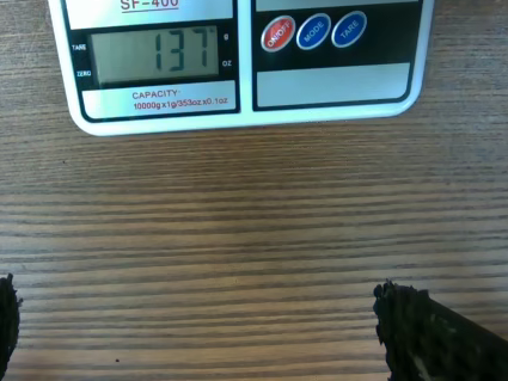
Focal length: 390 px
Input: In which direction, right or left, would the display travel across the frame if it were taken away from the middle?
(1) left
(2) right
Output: (1)
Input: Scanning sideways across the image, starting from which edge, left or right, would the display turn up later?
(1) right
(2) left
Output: (1)
